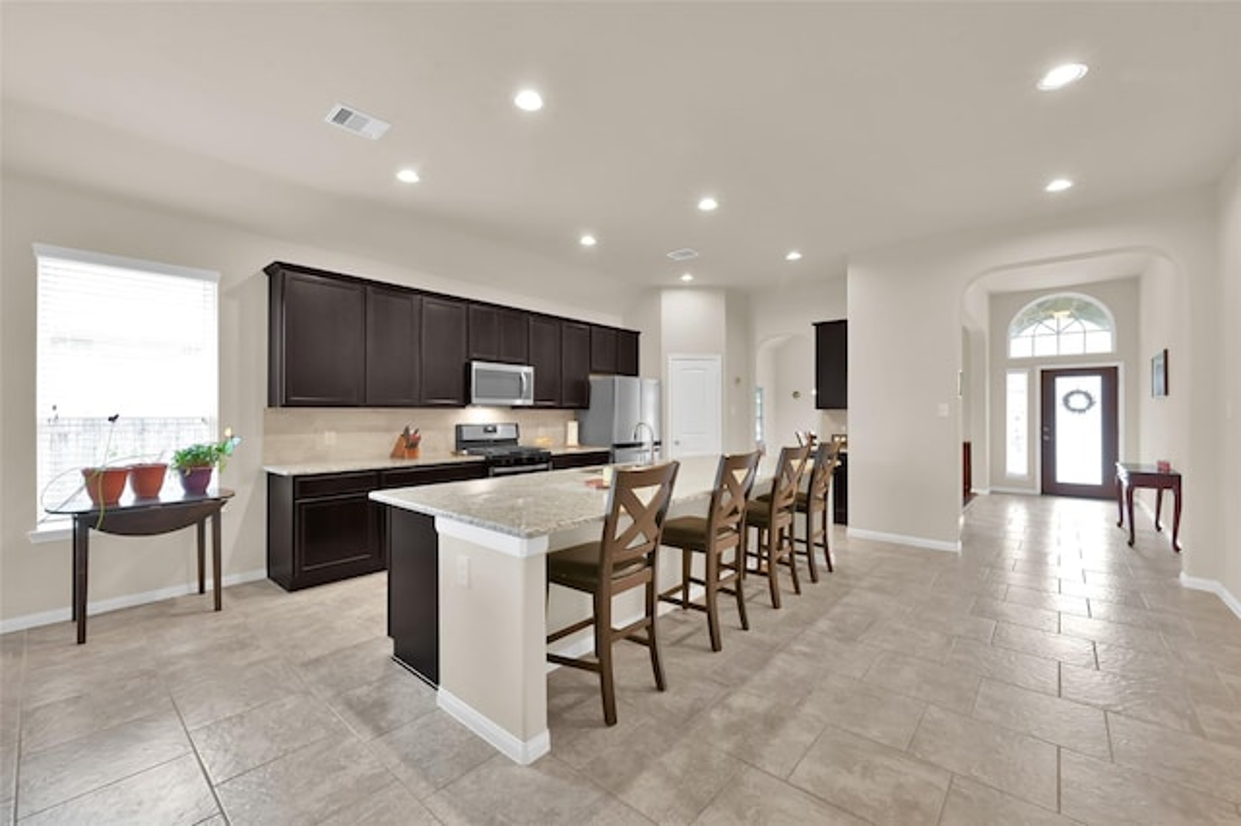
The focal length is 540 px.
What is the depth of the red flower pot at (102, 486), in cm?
303.0
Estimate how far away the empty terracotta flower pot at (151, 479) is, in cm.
326.4
